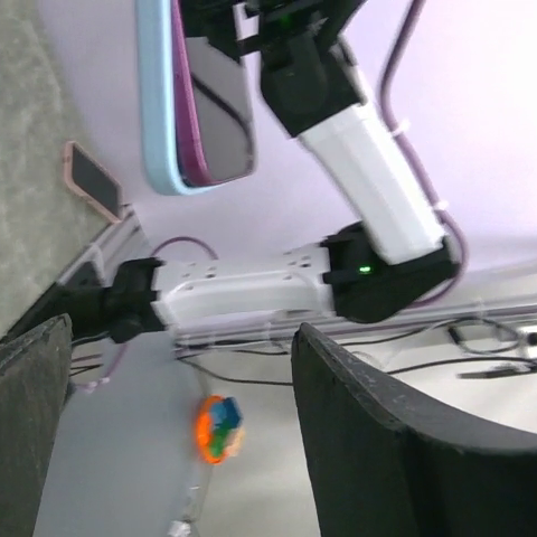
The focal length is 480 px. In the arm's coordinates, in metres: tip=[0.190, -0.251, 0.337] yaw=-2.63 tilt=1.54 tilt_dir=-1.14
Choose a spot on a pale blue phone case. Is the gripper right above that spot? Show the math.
Pale blue phone case: pixel (151, 53)
Where the gripper would land: left of the image
Error right in the image ≈ -0.051 m (as if seen from straight overhead; perspective puts the point's pixel right of the landing spot)
Error up in the image ≈ 0.065 m
Image right, in the arm's axes = (cos(yaw), sin(yaw)) = (cos(-2.63), sin(-2.63)) = (-0.872, -0.490)
Image up, in the arm's axes = (-sin(yaw), cos(yaw)) = (0.490, -0.872)
Move = error right × image right + error up × image up = -0.051 × (-0.872, -0.490) + 0.065 × (0.490, -0.872) = (0.076, -0.032) m
Goal = tip + move = (0.190, -0.251) + (0.076, -0.032) = (0.266, -0.283) m
Length of the move = √(0.076² + (-0.032)²) = 0.082 m
Lined up (within 0.02 m)? 0.082 ≥ 0.02, so no
